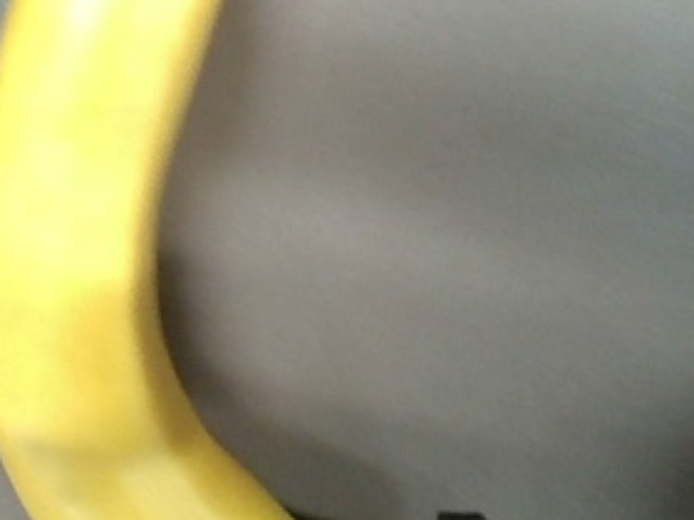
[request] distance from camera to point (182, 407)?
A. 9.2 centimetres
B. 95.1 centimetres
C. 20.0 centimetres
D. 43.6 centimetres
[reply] C.
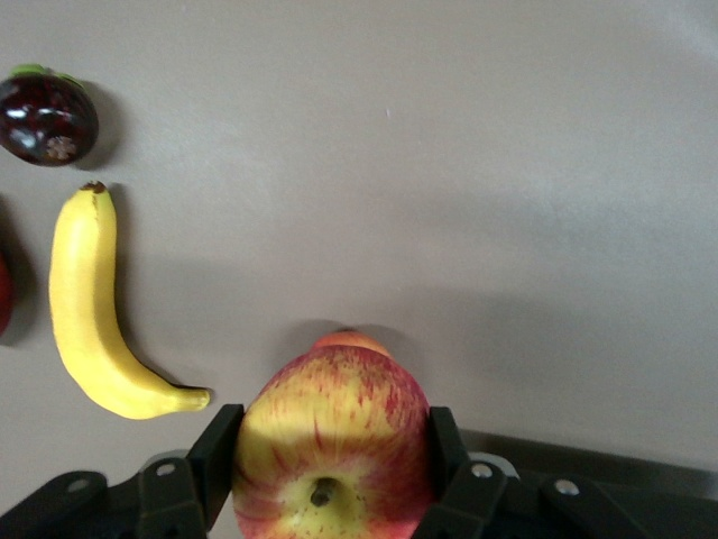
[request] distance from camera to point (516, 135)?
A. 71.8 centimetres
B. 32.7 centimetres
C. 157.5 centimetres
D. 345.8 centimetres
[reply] B.
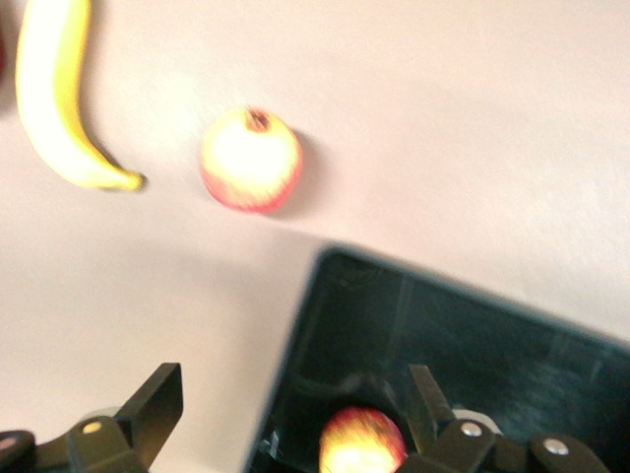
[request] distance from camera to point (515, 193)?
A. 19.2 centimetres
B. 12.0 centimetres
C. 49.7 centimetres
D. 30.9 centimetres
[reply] D.
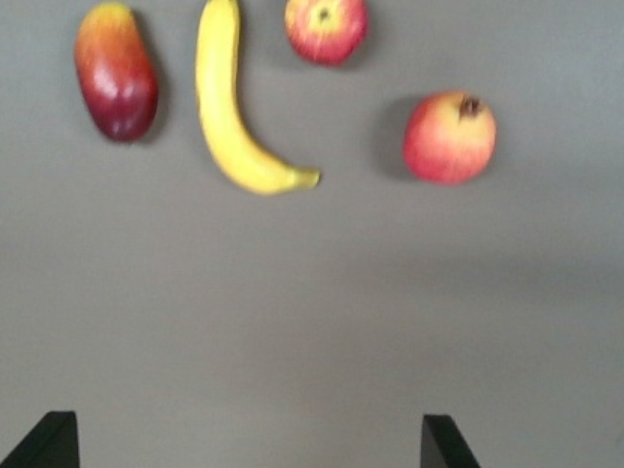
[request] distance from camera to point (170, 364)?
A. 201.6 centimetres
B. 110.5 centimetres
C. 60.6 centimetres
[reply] C.
